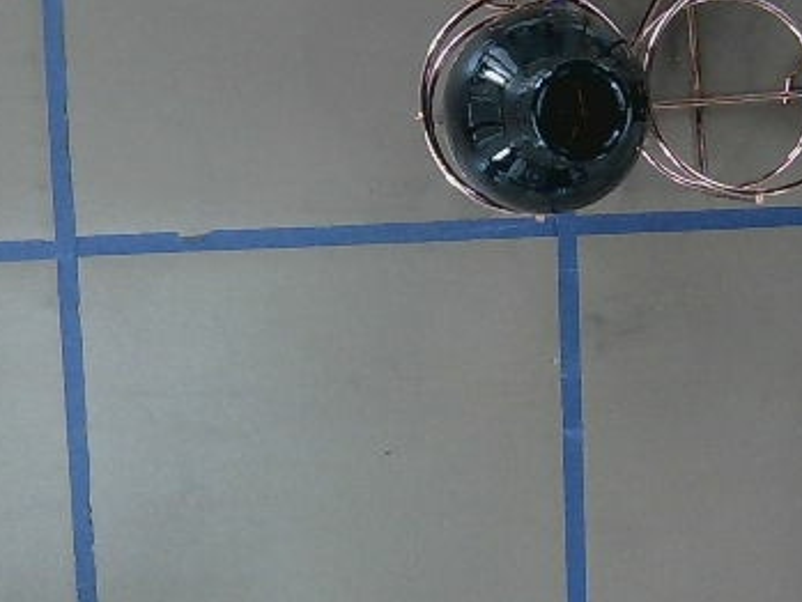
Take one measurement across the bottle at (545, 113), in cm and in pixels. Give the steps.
Real size ≈ 7.3 cm
Opposite edges: (538, 2), (552, 213)
Apparent size = √((552 − 538)² + (213 − 2)²) = 211 px
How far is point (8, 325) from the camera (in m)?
0.520
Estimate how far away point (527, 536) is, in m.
0.533
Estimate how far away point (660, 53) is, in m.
0.518
